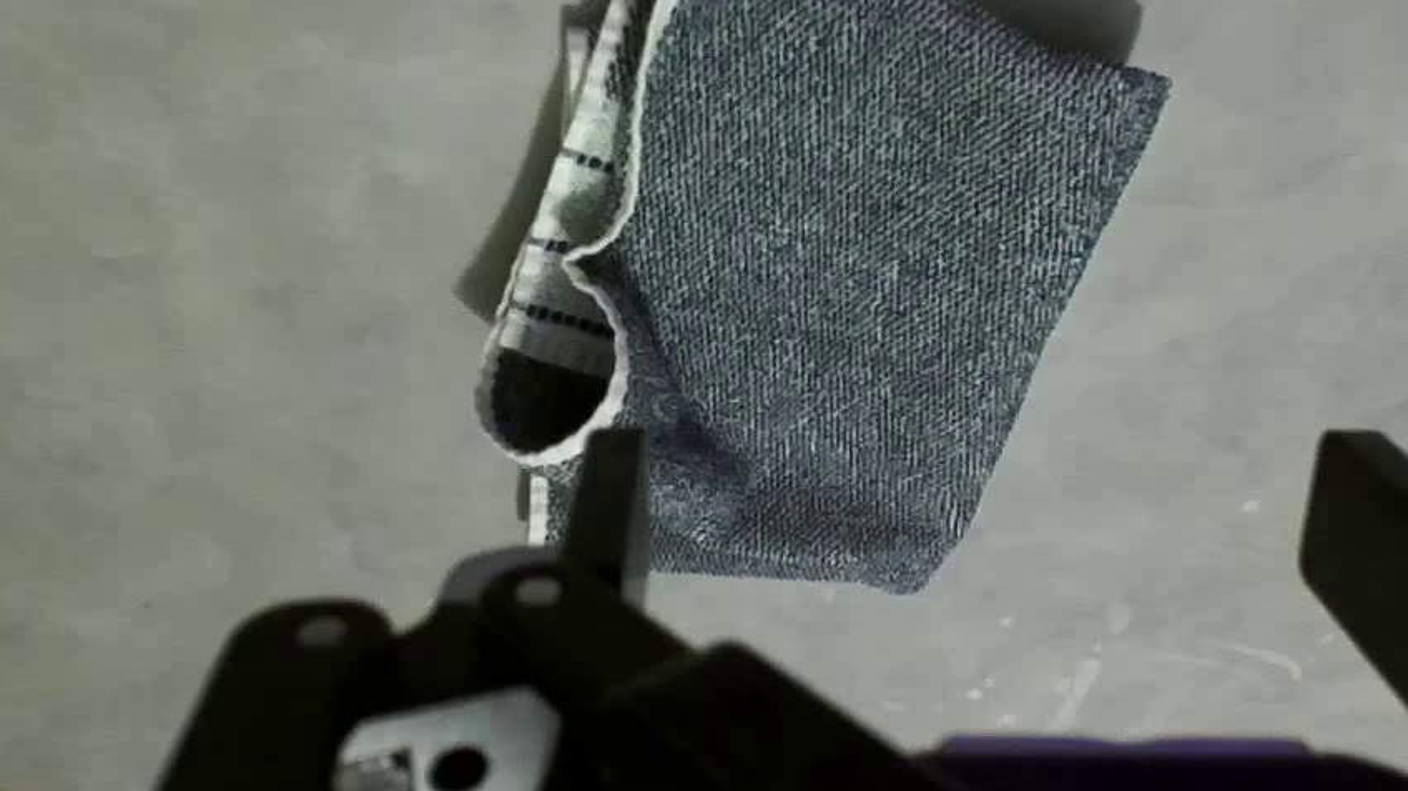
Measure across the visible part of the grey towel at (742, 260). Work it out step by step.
Actual size ≈ 20.2 cm
Edge pixels: (552, 177), (1026, 386)
Apparent size = √((1026 - 552)² + (386 - 177)²) = 518 px
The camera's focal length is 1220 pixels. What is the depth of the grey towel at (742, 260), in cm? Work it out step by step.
Distance = focal length · actual size / apparent size = 1220 · 20.2 / 518 = 47.6 cm
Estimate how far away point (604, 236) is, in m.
0.429
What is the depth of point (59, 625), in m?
0.575
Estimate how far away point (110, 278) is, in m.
0.478
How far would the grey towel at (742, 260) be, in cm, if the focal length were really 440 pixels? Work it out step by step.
Distance = focal length · actual size / apparent size = 440 · 20.2 / 518 = 17.2 cm
